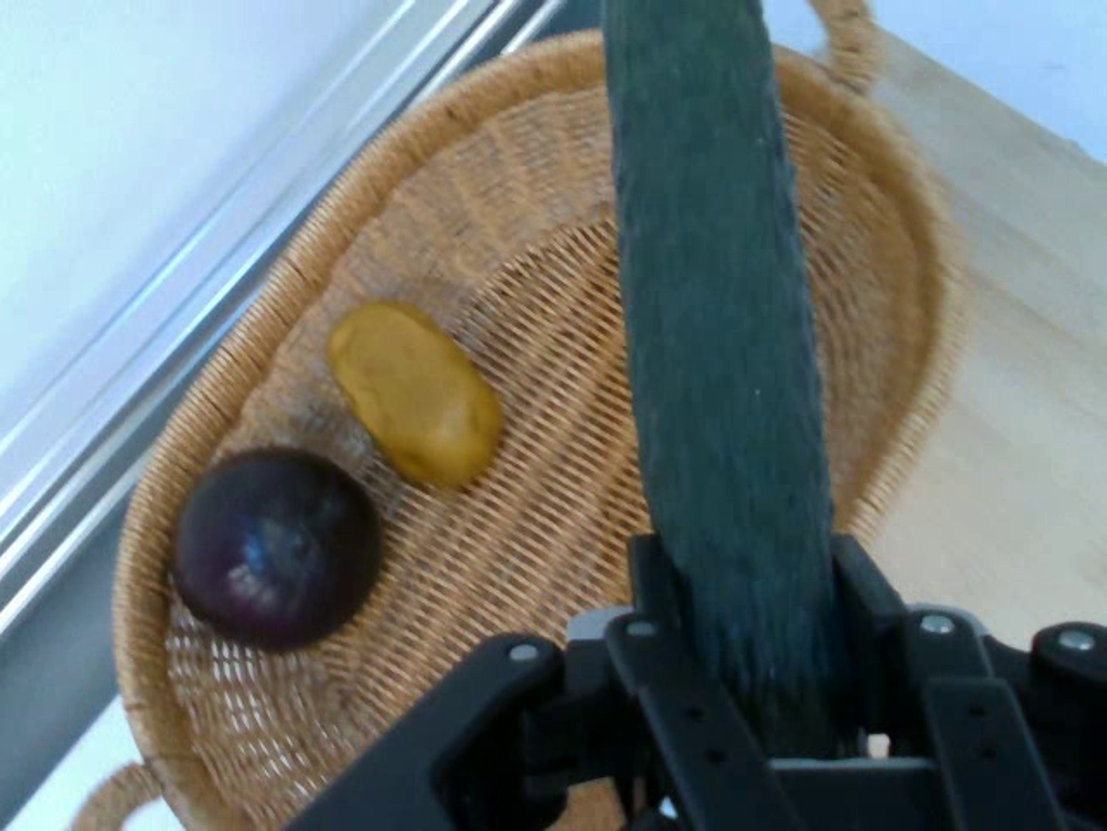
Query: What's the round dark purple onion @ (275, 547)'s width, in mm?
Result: 78 mm.
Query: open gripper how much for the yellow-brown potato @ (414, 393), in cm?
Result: 4.9 cm.
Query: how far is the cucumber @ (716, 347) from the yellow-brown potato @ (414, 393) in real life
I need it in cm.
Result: 26.9 cm.
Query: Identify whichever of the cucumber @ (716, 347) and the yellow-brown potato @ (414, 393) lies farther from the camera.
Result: The yellow-brown potato.
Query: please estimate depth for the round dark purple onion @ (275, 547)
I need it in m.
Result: 0.391 m.
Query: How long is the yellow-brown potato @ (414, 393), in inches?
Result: 3.5 in.
